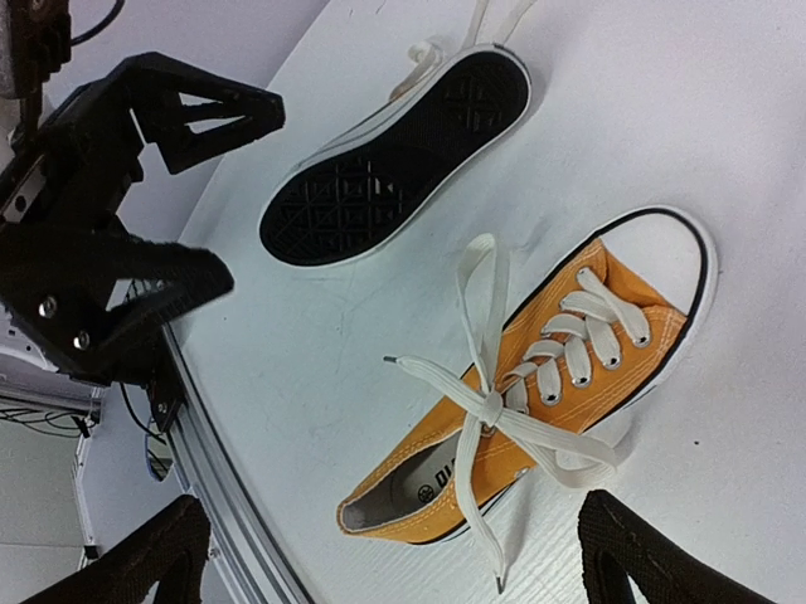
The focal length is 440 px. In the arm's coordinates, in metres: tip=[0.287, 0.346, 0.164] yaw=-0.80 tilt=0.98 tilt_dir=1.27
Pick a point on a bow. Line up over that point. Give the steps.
Bow: at (485, 405)
Where the gripper would land: (556, 478)
Offset right in the picture ≈ -0.018 m
Offset up in the picture ≈ 0.037 m
Picture right, in the arm's axes = (cos(yaw), sin(yaw)) = (cos(-0.80), sin(-0.80)) = (0.697, -0.717)
Picture up, in the arm's axes = (-sin(yaw), cos(yaw)) = (0.717, 0.697)
Move = offset right · picture right + offset up · picture up = -0.018 · (0.697, -0.717) + 0.037 · (0.717, 0.697) = (0.014, 0.039) m
New position = tip + move = (0.287, 0.346) + (0.014, 0.039) = (0.301, 0.385) m
Length of the move = √(0.014² + 0.039²) = 0.041 m
Already lined up (within 0.02 m)? 0.041 ≥ 0.02, so no
